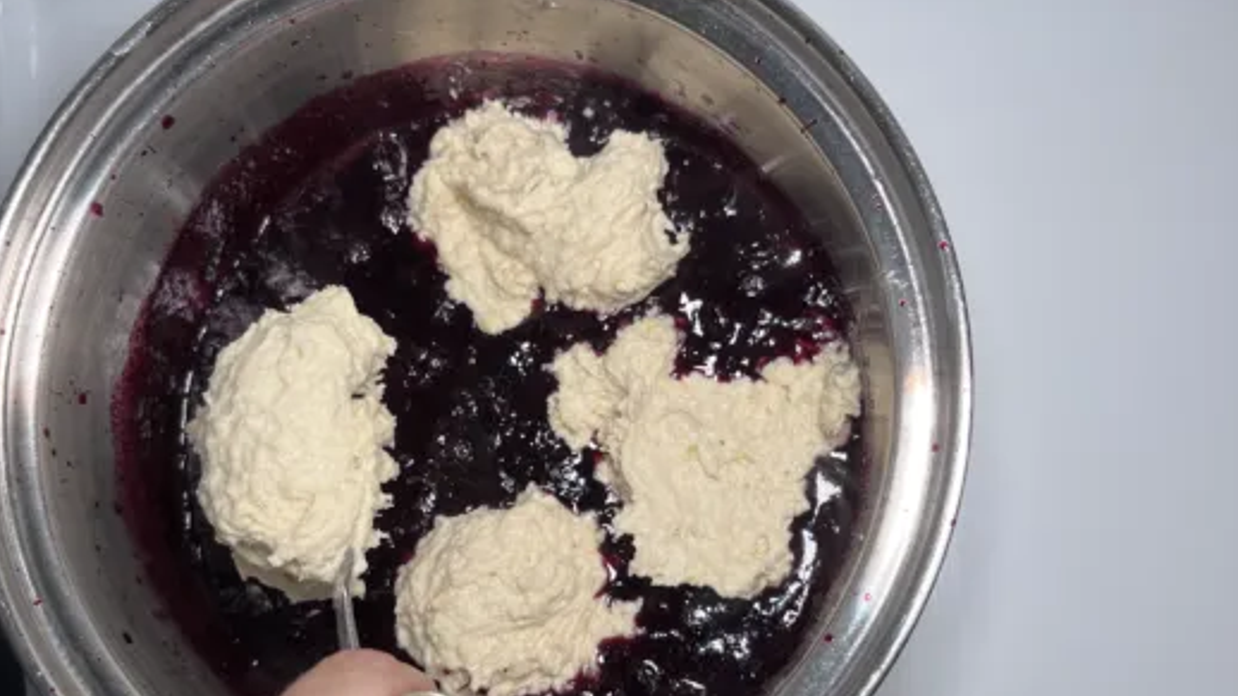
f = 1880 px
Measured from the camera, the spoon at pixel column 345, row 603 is 17.7 in away.
